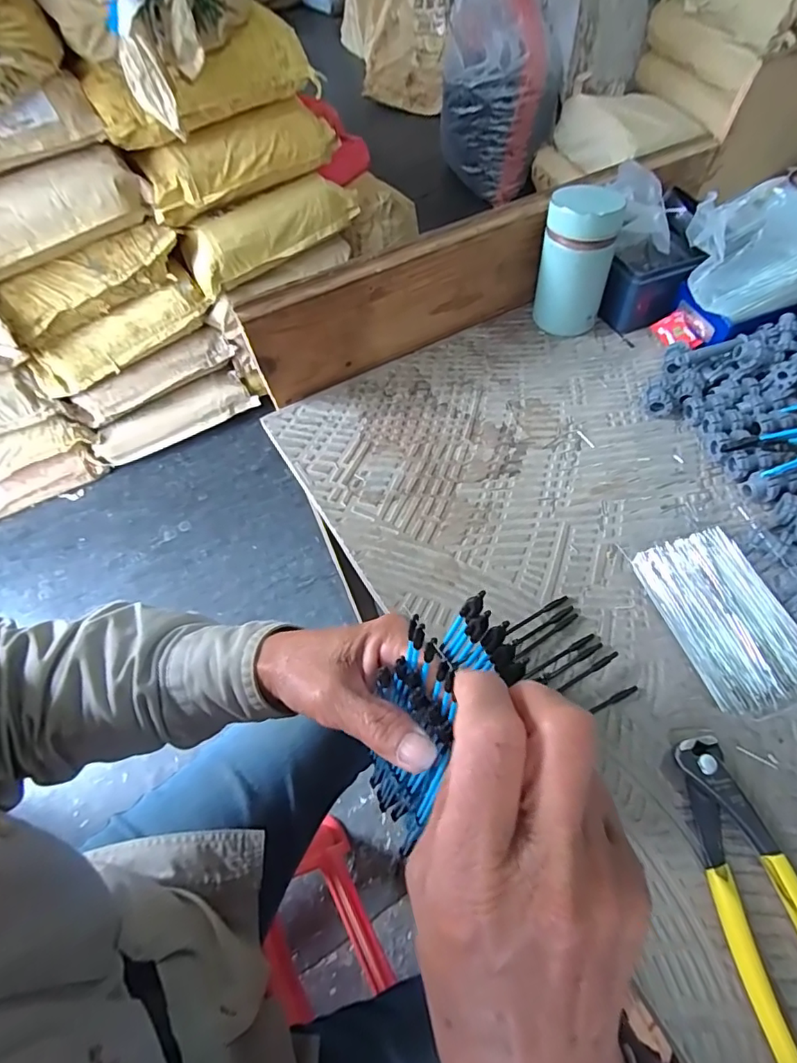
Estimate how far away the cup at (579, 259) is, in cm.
50.4
